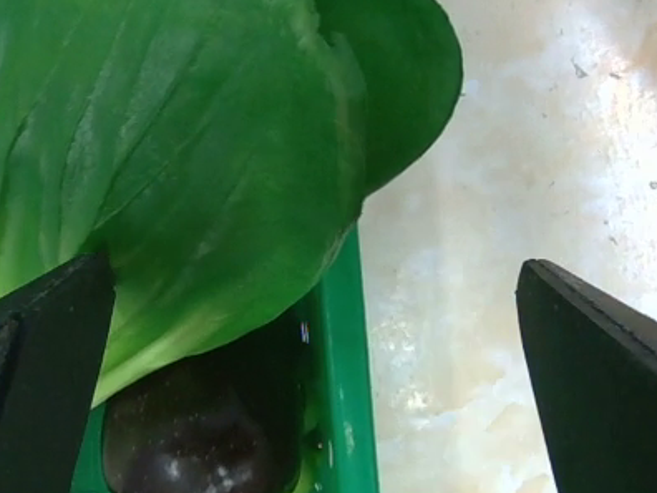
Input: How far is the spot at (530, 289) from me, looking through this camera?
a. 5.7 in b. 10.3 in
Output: a.
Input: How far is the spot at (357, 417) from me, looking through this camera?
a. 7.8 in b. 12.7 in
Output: a.
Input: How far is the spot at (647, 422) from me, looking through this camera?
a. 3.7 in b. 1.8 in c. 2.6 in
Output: a.
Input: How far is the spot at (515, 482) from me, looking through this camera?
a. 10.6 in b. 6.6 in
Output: a.
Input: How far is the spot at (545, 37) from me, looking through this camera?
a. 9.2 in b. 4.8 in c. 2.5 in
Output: a.
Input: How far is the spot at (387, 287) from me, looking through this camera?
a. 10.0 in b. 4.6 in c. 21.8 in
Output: a.
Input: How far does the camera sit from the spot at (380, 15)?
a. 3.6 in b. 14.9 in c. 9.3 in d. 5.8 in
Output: d.
